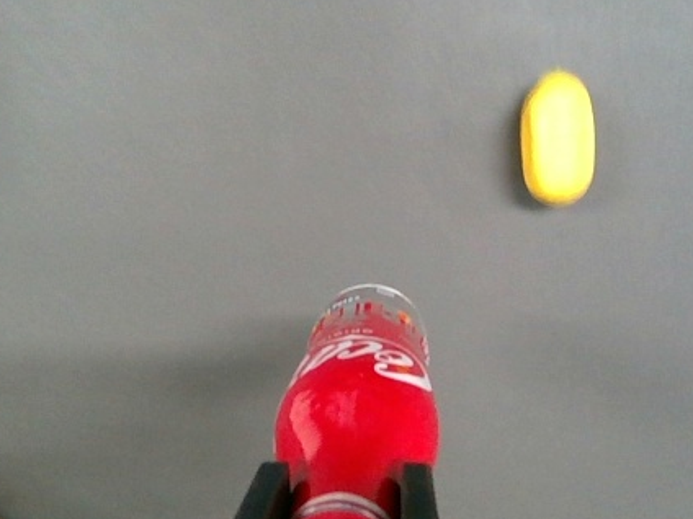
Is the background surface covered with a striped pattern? No, the surface is plain grey.
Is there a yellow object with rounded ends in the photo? Yes, there is.
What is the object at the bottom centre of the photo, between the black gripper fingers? It is a red Coca-Cola drink container with white lettering.
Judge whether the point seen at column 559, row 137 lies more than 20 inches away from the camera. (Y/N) N.
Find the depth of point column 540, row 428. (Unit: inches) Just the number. 19.6
